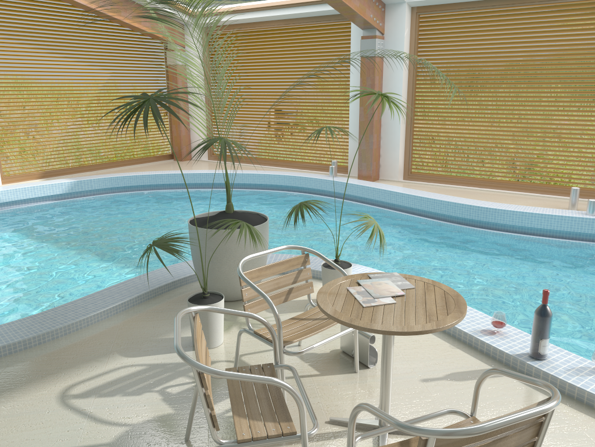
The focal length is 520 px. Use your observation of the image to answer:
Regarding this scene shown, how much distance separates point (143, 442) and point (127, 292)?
1.84 meters

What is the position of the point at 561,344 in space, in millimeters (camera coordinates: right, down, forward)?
(2052, 944, 4013)

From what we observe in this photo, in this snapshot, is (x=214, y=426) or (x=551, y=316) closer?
(x=214, y=426)

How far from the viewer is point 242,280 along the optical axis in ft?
9.56

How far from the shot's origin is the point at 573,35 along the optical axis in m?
7.82

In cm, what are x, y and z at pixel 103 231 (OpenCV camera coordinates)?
(-274, 11, 726)

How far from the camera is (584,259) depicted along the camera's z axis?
5.97 m

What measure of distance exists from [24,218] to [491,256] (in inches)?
268

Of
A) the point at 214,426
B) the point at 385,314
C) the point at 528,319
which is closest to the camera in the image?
the point at 214,426

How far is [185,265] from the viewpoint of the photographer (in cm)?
483

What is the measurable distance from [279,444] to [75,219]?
21.1 ft

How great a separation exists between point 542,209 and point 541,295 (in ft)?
7.88

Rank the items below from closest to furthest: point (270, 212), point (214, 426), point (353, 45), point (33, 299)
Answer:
point (214, 426) → point (33, 299) → point (270, 212) → point (353, 45)

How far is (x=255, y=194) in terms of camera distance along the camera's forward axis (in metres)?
9.68

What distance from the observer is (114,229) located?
7374 millimetres

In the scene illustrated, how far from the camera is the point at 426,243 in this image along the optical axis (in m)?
6.61

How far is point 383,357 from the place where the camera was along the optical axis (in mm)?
2512

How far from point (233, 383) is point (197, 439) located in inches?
16.5

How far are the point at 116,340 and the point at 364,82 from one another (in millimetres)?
6874

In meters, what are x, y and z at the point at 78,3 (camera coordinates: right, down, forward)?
(-4.09, -4.10, 9.63)

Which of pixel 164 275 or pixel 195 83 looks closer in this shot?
pixel 195 83

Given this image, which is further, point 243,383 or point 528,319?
point 528,319

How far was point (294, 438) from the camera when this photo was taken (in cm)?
204
